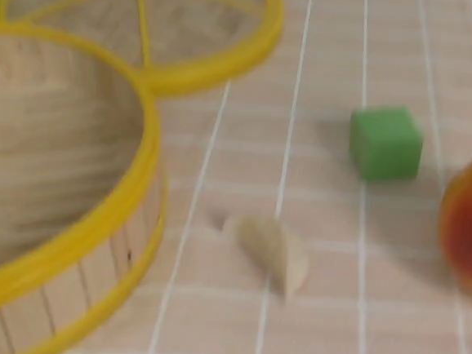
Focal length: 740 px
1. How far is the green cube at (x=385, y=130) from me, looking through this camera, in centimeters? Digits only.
42.8
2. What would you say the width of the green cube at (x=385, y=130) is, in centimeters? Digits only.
4.5
